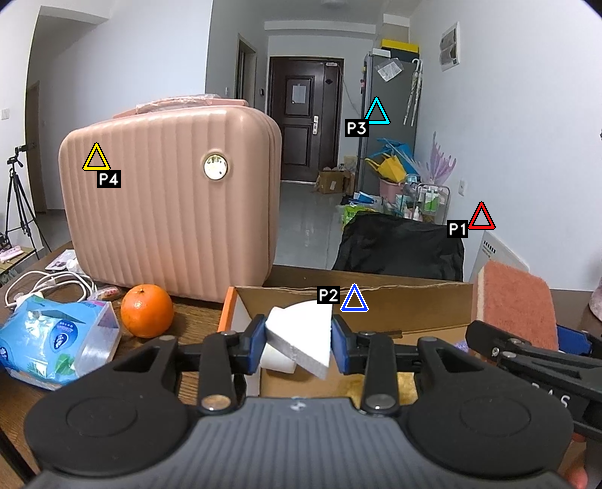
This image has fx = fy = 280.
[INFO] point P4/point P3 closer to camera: point P4
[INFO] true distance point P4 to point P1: 158 cm
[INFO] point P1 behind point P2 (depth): 99 cm
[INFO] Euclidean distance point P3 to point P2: 270 cm
